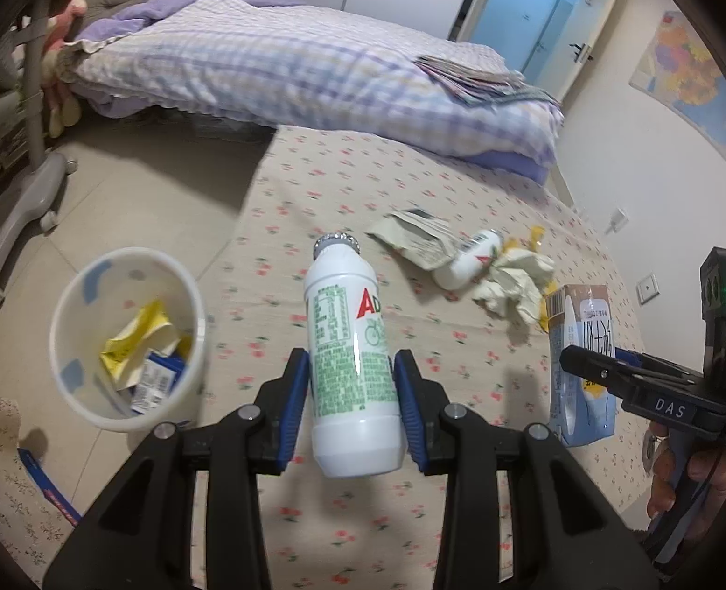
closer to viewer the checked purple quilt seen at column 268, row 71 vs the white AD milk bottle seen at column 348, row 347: The white AD milk bottle
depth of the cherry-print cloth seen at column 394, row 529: 163mm
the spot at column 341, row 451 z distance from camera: 88mm
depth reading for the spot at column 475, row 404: 233mm
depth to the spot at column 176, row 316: 309mm
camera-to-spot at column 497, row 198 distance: 411mm
